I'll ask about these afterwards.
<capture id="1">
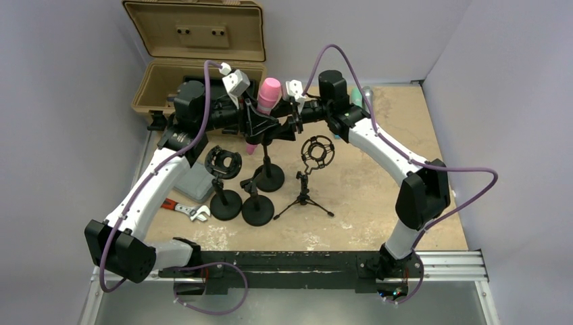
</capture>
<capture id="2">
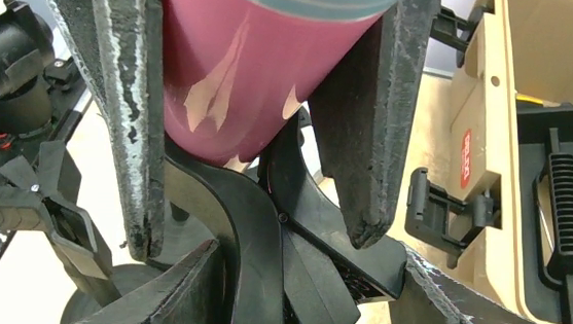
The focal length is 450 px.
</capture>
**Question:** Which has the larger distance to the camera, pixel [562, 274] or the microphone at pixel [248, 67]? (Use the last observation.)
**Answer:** I'd go with pixel [562, 274].

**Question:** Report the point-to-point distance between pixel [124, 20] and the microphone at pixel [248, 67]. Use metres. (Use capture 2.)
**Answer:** Around 0.019 meters, point to point.

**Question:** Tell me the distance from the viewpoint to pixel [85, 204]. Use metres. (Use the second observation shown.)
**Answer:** Maybe 0.474 meters.

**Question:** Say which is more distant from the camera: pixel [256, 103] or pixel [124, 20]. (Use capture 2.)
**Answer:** Pixel [256, 103] is farther.

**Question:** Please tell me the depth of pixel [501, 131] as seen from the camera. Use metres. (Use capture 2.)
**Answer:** 0.351 meters or so.

